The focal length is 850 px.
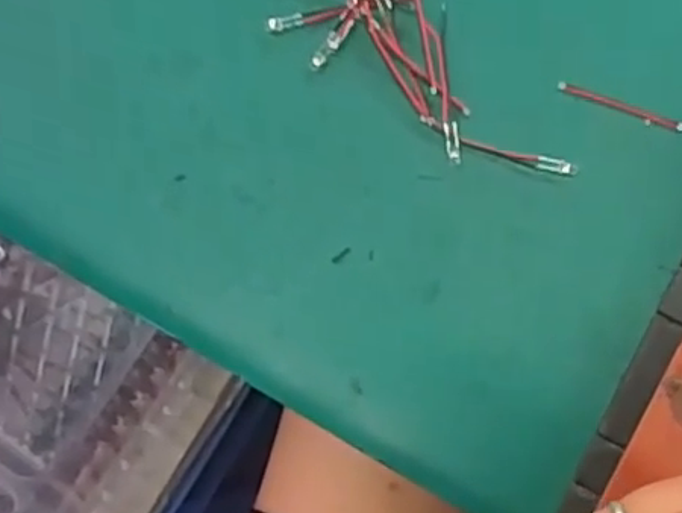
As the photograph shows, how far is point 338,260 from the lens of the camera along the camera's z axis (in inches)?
10.82

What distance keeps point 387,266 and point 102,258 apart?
93mm

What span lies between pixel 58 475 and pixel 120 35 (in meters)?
0.228

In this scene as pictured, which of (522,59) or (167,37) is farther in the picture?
(167,37)

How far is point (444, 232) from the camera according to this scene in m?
0.265

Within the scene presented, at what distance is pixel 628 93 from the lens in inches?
10.17

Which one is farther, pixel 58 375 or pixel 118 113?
pixel 58 375

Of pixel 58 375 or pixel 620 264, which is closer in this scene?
pixel 620 264

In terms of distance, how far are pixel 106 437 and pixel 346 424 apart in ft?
0.741

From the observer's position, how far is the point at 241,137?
292mm

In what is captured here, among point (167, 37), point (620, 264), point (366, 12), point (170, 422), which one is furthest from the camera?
point (170, 422)

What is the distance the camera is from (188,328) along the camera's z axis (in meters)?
0.286

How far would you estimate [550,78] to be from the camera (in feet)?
0.873

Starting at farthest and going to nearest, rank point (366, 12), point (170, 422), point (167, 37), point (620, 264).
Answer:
1. point (170, 422)
2. point (167, 37)
3. point (366, 12)
4. point (620, 264)

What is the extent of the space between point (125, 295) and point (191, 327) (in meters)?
0.025

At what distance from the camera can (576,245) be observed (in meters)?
0.253

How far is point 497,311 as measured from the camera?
257mm

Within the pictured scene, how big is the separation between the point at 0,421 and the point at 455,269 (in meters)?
0.289

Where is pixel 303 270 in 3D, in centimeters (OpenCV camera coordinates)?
(-1.0, 0.5, 27.7)

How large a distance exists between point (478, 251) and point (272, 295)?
0.217ft

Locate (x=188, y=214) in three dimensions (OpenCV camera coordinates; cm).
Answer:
(-4.6, -1.1, 29.1)

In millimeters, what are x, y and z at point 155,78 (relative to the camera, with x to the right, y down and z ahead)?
(-56, -54, 304)

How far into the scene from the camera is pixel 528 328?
9.99 inches
